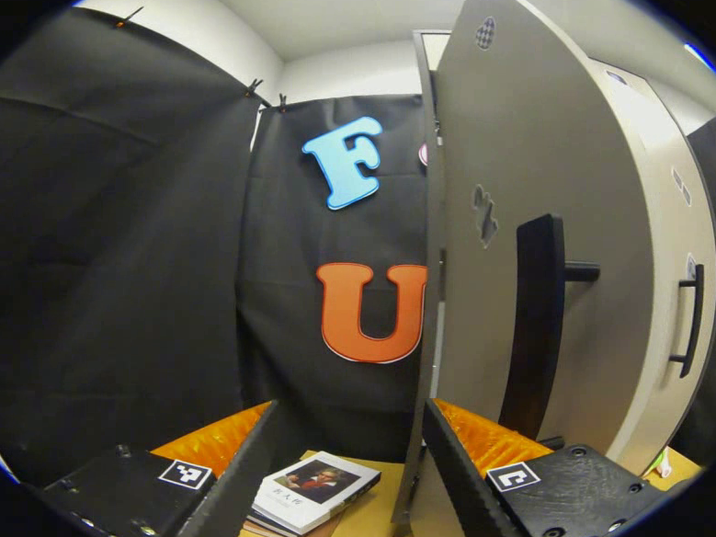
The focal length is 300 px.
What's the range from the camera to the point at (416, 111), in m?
About 0.829m from the camera.

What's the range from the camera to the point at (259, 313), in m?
About 0.829m from the camera.

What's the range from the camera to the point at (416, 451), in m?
About 0.306m from the camera.

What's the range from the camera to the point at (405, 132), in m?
About 0.833m from the camera.

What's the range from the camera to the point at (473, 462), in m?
About 0.075m from the camera.

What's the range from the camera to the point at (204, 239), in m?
About 0.707m from the camera.

